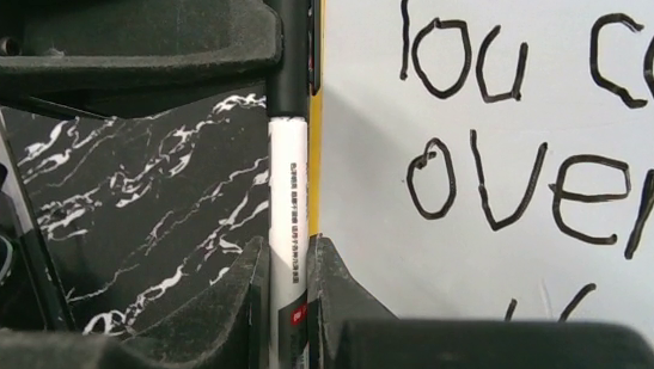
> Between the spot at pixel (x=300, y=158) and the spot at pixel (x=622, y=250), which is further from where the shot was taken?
spot at pixel (x=622, y=250)
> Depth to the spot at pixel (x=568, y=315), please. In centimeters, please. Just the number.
22.0
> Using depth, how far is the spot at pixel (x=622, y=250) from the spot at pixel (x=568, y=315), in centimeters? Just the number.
3.7
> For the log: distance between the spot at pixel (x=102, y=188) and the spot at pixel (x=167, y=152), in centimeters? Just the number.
6.8
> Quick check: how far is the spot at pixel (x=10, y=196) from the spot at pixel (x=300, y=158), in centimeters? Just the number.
48.1
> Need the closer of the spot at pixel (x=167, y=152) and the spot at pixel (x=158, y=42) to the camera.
spot at pixel (x=158, y=42)
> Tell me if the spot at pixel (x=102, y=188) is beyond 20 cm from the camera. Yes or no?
Yes
